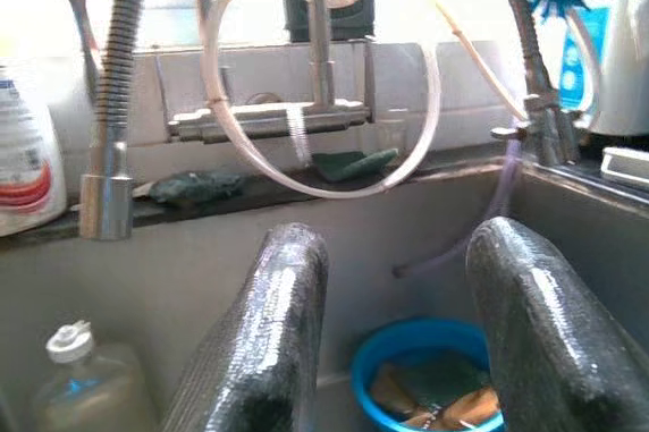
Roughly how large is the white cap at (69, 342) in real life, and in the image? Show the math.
Physical span ≈ 2.5 cm
Endpoints: (65, 326), (75, 360)
Apparent span = √((75 − 65)² + (360 − 326)²) = 35 px
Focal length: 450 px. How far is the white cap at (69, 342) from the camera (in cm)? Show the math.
Depth = focal length × physical span ÷ apparent span = 450 × 2.5 ÷ 35 = 32.1 cm
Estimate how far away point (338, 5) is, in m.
0.437
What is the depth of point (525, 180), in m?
0.462
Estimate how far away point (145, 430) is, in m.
0.374
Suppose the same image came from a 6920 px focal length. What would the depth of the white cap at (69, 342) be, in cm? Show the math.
Depth = focal length × physical span ÷ apparent span = 6920 × 2.5 ÷ 35 = 494.3 cm
